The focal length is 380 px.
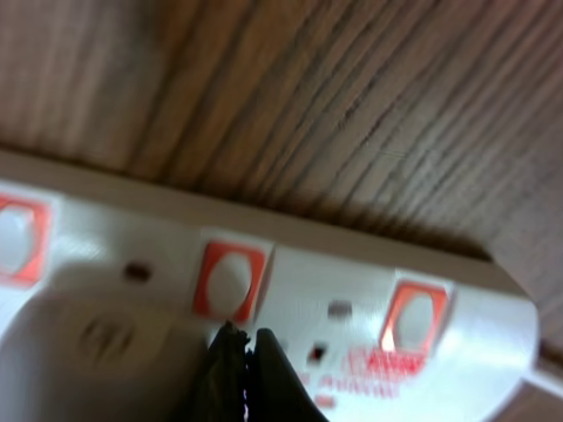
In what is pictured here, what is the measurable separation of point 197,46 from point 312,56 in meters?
0.03

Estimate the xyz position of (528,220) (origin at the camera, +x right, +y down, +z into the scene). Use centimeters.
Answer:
(7.8, 0.3, 12.6)

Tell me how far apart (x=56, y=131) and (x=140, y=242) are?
0.04m

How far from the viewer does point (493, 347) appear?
0.12m

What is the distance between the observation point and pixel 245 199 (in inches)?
4.41

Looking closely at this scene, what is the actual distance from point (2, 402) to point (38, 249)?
34 millimetres

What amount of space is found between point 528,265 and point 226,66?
12.0 cm

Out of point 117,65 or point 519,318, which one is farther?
point 519,318

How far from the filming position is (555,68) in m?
0.10

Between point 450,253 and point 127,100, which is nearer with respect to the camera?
point 127,100

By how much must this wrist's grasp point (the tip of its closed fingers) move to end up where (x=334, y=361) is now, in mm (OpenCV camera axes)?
(23, 10, 20)

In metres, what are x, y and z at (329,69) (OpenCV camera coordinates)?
(0.012, -0.036, 0.096)

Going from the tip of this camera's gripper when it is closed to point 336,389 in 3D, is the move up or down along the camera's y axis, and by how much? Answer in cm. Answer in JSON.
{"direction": "down", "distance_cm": 2.3}

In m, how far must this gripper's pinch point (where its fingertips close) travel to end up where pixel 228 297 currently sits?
0.01

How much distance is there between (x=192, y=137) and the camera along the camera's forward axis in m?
0.10

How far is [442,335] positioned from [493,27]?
0.08 metres

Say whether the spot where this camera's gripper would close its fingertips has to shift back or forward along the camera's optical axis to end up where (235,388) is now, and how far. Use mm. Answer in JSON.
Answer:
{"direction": "back", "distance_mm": 30}

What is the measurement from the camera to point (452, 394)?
0.13 meters

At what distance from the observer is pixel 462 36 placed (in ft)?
0.31

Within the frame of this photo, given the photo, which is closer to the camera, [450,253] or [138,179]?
[138,179]

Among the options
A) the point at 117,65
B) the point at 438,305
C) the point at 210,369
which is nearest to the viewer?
the point at 210,369

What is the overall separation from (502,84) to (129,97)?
9.7 centimetres

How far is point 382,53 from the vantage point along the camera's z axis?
0.314ft

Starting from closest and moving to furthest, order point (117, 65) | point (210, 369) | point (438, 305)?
point (210, 369), point (117, 65), point (438, 305)

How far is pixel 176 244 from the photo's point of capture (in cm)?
9.4

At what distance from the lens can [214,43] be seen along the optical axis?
90 mm

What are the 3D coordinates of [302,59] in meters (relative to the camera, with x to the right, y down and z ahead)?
(0.005, -0.038, 0.094)
